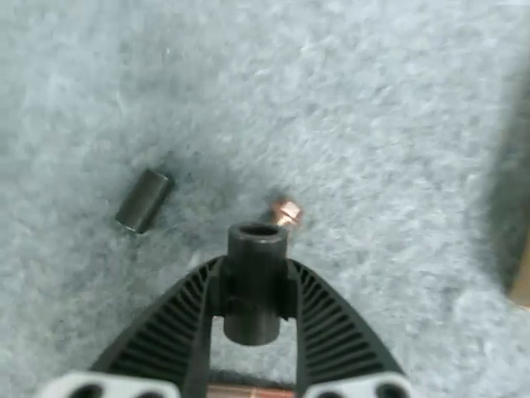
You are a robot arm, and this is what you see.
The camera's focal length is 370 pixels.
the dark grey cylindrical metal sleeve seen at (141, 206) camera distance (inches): 7.9
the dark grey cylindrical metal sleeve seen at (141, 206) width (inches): 0.7
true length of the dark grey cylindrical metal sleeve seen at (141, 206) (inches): 1.3
